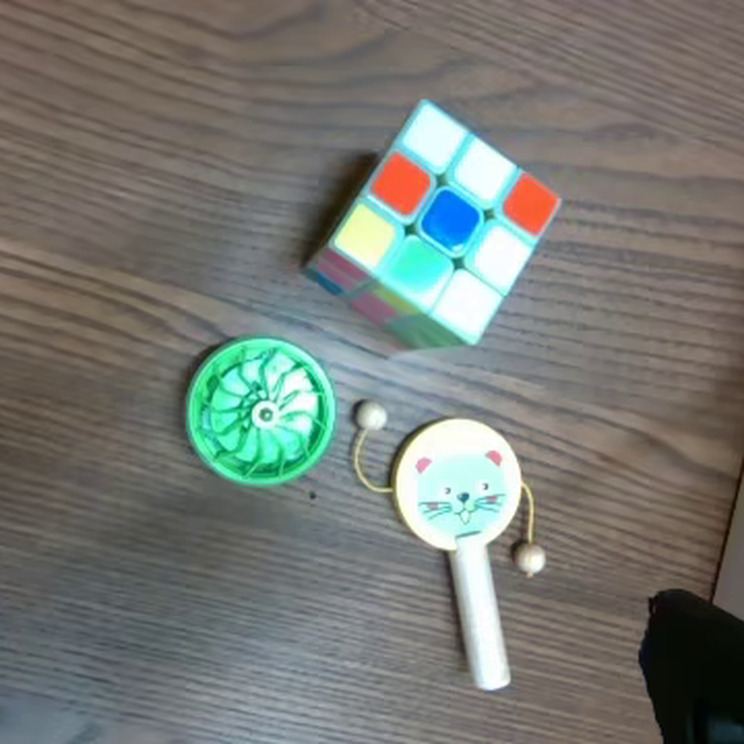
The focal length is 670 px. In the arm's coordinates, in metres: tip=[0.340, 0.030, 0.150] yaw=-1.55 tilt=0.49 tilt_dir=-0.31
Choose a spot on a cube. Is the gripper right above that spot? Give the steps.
Cube: pixel (426, 255)
Going straight down, the gripper lands at: (249, 475)
Error right in the image: about 0.050 m
Error up in the image: about 0.071 m
Image right, in the arm's axes = (cos(yaw), sin(yaw)) = (cos(-1.55), sin(-1.55)) = (0.021, -1.000)
Image up, in the arm's axes = (-sin(yaw), cos(yaw)) = (1.000, 0.021)
Move = error right * image right + error up * image up = 0.050 * (0.021, -1.000) + 0.071 * (1.000, 0.021) = (0.072, -0.049) m
New position = tip + move = (0.340, 0.030) + (0.072, -0.049) = (0.412, -0.019) m
Length of the move = sqrt(0.072^2 + (-0.049)^2) = 0.087 m
Lined up (within 0.02 m)? 0.087 >= 0.02, so no
